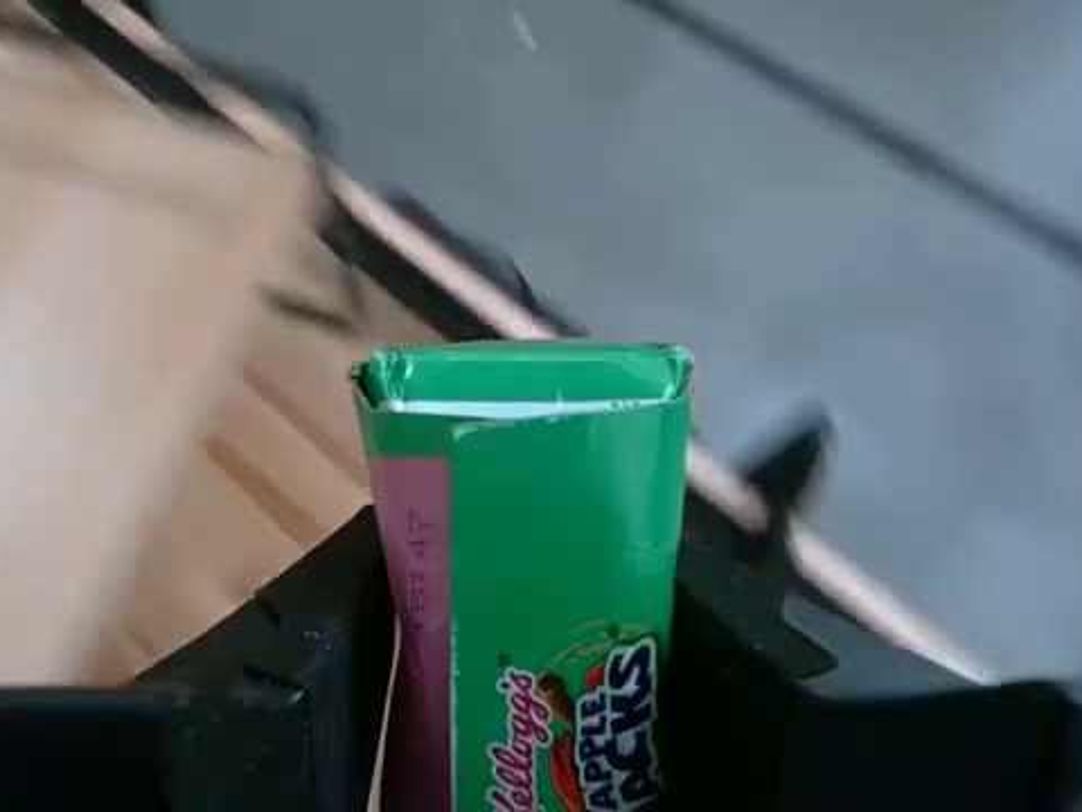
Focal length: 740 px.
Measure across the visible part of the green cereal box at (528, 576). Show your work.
Physical size: about 2.9 cm
Endpoints: (391, 576), (672, 576)
Size in pixels = 672 - 391 = 281 px
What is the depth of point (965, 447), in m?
1.279
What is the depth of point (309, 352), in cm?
43.4
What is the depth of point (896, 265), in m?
1.422
